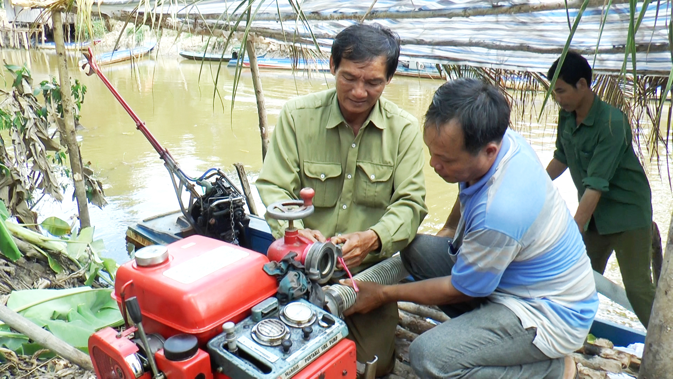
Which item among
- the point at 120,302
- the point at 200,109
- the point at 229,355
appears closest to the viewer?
the point at 229,355

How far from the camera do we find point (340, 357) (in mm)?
1417

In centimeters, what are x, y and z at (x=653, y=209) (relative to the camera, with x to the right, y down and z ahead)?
(401, 25, 656)

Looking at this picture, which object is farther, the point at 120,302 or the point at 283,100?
the point at 283,100

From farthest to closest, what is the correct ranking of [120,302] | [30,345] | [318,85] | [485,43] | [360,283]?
[318,85] → [485,43] → [30,345] → [360,283] → [120,302]

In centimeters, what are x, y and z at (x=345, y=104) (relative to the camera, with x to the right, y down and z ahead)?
(4, -39, 240)

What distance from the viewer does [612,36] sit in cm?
255

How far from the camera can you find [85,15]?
3.38 metres

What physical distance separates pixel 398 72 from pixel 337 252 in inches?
580

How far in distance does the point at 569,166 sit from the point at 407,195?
1.43 meters

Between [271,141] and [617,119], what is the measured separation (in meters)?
1.89

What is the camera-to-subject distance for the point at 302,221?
2541 millimetres

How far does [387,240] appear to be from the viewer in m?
2.29

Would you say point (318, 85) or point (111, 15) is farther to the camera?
point (318, 85)

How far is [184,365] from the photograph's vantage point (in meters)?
1.29

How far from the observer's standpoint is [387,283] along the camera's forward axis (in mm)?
2238

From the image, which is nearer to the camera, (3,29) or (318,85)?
(3,29)

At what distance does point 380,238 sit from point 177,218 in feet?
9.15

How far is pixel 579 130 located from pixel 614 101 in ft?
3.33

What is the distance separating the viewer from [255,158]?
28.5ft

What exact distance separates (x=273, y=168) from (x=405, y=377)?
1.15 m

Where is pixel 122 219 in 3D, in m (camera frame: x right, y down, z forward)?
(-2.63, 0.36, 6.39)

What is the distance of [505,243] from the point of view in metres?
1.69
